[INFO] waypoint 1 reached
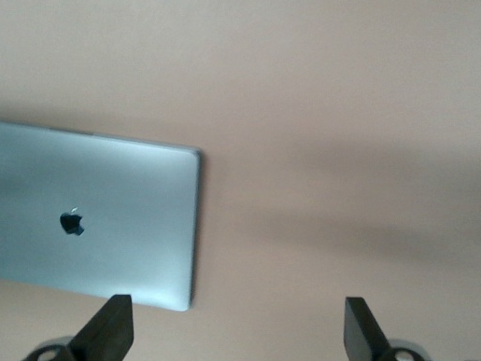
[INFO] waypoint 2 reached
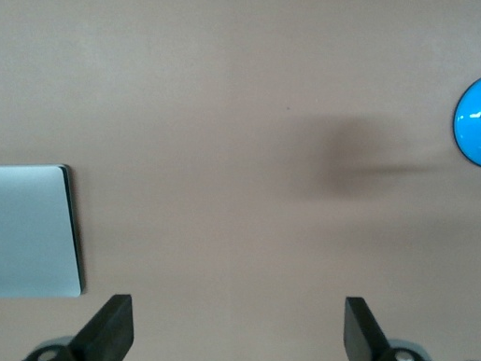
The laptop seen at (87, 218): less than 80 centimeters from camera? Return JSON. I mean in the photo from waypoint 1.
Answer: {"value": true}
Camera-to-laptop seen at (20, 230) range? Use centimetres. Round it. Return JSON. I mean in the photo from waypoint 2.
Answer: {"value_cm": 57}
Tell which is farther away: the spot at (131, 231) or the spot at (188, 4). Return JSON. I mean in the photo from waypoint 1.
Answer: {"value": "spot at (131, 231)"}
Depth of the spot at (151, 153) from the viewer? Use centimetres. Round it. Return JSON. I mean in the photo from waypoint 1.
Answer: {"value_cm": 41}
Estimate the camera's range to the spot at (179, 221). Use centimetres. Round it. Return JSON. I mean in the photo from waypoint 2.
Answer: {"value_cm": 56}
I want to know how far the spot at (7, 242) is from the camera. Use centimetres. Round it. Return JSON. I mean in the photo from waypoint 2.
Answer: {"value_cm": 58}
